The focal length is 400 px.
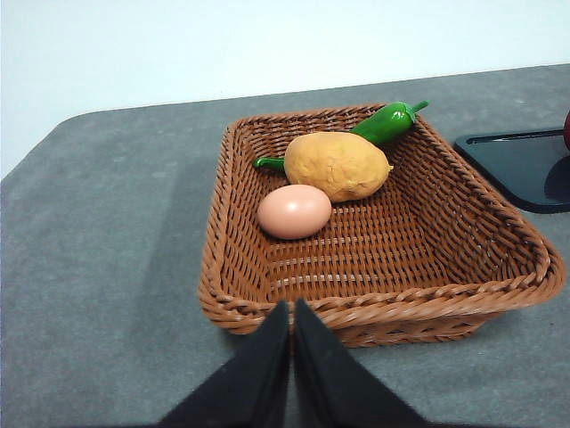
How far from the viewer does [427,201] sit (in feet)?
1.105

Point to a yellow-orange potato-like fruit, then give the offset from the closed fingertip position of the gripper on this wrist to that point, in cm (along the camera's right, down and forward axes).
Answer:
[338, 164], offset (3.8, -7.1, 21.3)

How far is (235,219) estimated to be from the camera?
288 mm

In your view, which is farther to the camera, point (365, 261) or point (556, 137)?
point (556, 137)

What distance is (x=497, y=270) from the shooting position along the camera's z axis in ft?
0.811

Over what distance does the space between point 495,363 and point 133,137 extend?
0.516m

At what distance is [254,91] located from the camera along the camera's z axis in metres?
0.692

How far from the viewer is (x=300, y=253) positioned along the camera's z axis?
1.041ft

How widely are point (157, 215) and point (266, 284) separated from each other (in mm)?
165

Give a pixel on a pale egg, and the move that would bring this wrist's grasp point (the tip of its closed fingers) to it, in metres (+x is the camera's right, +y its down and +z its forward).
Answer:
(294, 211), offset (0.001, -0.032, 0.186)

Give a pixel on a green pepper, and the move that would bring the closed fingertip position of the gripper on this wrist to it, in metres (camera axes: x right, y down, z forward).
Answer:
(383, 123), offset (0.087, -0.117, 0.264)

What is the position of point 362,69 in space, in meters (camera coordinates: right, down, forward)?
(0.121, -0.249, 0.698)

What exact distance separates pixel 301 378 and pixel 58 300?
26.5 centimetres

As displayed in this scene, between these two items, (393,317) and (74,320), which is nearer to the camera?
(393,317)

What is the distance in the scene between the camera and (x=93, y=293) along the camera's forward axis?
1.007 ft

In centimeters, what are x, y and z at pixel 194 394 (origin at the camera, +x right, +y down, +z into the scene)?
(-1.8, 3.4, 7.6)

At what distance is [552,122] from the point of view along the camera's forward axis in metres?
0.525

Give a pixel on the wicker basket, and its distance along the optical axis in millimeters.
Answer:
[499, 259], 249 millimeters

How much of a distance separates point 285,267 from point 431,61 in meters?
0.561

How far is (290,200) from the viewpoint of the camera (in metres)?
0.312

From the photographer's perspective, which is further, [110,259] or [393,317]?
[110,259]
